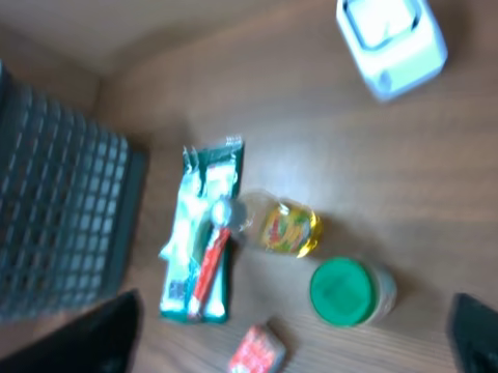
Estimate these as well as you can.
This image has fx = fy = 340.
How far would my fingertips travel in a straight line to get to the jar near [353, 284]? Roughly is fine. The gap is 9 inches.
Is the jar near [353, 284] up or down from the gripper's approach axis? Shift down.
